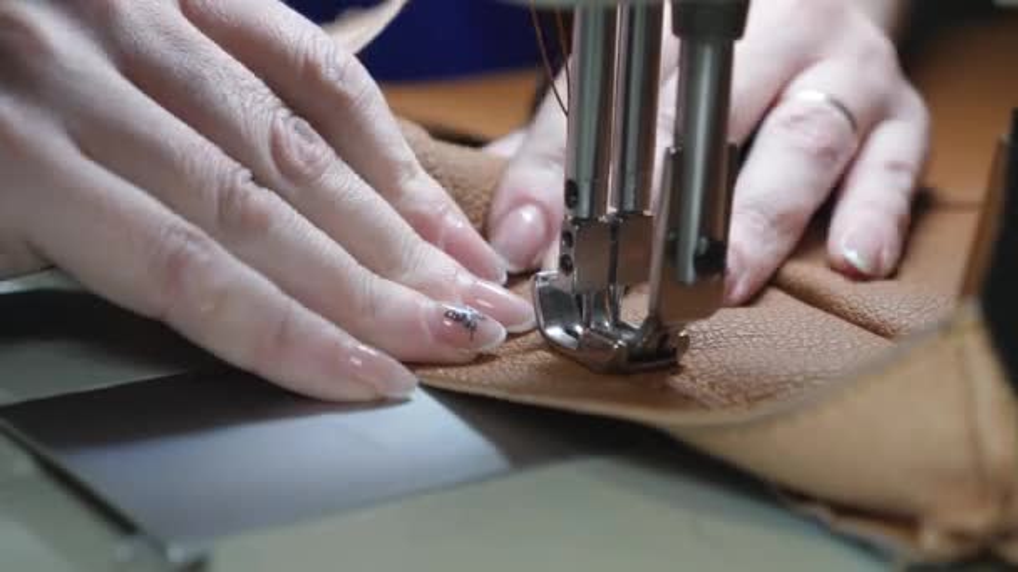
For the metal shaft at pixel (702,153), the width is 1 centimetre.
